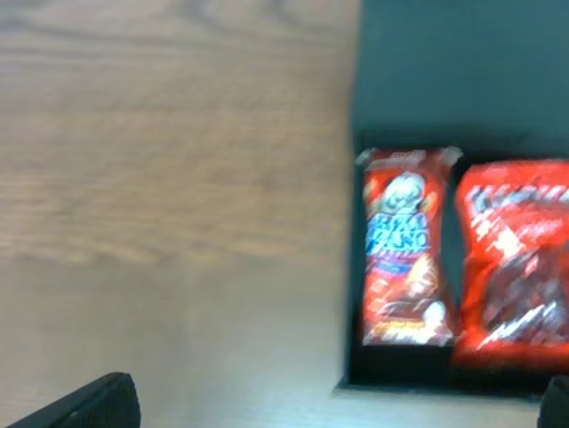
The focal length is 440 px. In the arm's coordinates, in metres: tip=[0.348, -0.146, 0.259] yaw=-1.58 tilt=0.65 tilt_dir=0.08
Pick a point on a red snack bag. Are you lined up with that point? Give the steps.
Red snack bag: pixel (407, 311)
Going straight down, the gripper lands at: (355, 349)
Offset right in the picture ≈ 0.038 m
Offset up in the picture ≈ 0.028 m
Picture right, in the arm's axes = (cos(yaw), sin(yaw)) = (cos(-1.58), sin(-1.58)) = (-0.009, -1.000)
Picture up, in the arm's axes = (-sin(yaw), cos(yaw)) = (1.000, -0.009)
Move = offset right × picture right + offset up × picture up = 0.038 × (-0.009, -1.000) + 0.028 × (1.000, -0.009) = (0.028, -0.038) m
Target = tip + move = (0.348, -0.146) + (0.028, -0.038) = (0.376, -0.184) m
Length of the move = √(0.028² + (-0.038)²) = 0.047 m
Lined up (within 0.02 m)? 0.047 ≥ 0.02, so no
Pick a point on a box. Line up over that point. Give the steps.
Box: pixel (488, 74)
Going straight down, the gripper lands at: (355, 349)
Offset right in the picture ≈ 0.104 m
Offset up in the picture ≈ 0.207 m
Picture right, in the arm's axes = (cos(yaw), sin(yaw)) = (cos(-1.58), sin(-1.58)) = (-0.009, -1.000)
Picture up, in the arm's axes = (-sin(yaw), cos(yaw)) = (1.000, -0.009)
Move = offset right × picture right + offset up × picture up = 0.104 × (-0.009, -1.000) + 0.207 × (1.000, -0.009) = (0.206, -0.106) m
Target = tip + move = (0.348, -0.146) + (0.206, -0.106) = (0.554, -0.252) m
Length of the move = √(0.206² + (-0.106)²) = 0.232 m
Lined up to begin with (within 0.02 m)? 0.232 ≥ 0.02, so no
